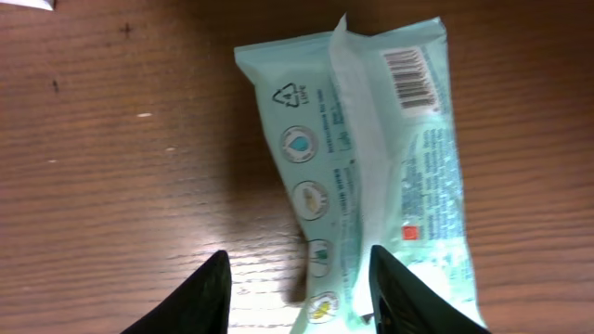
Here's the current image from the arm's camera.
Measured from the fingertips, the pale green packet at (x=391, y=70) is 8.2 cm away.
